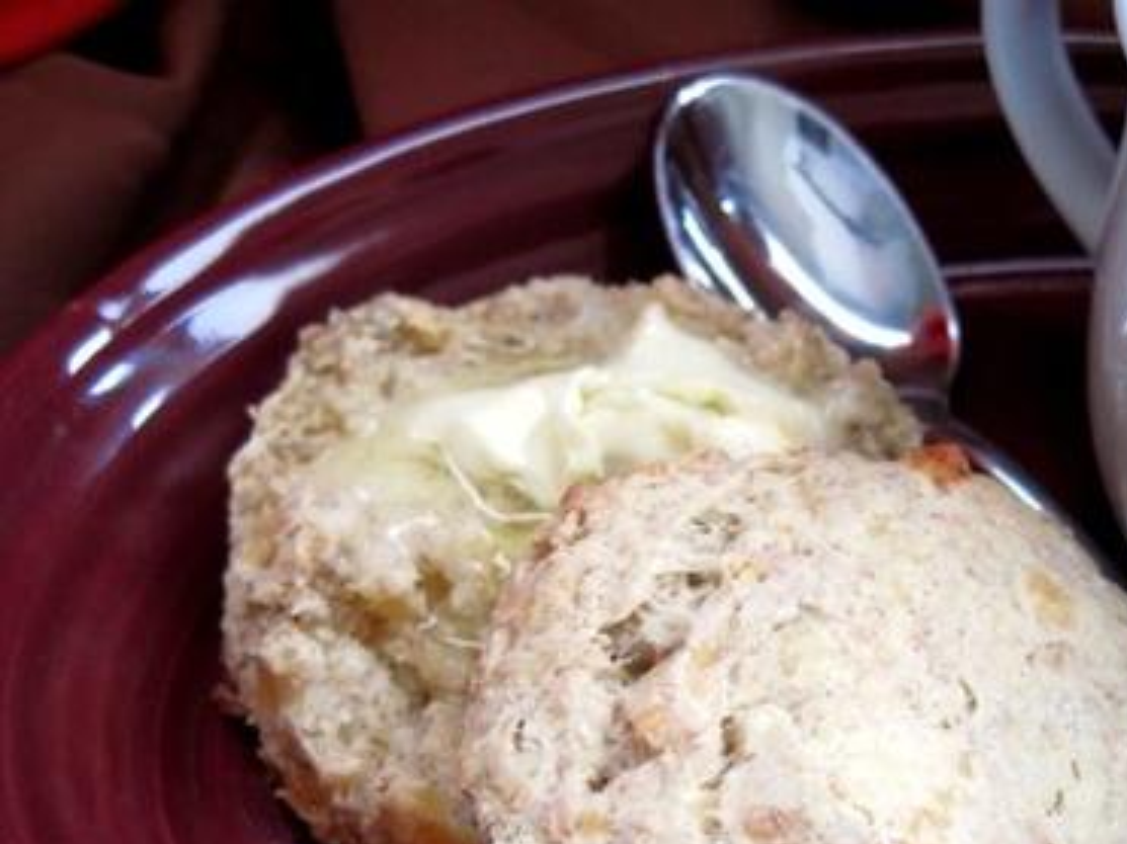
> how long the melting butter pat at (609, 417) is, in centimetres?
Approx. 4.4 cm
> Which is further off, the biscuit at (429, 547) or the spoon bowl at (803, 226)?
The spoon bowl
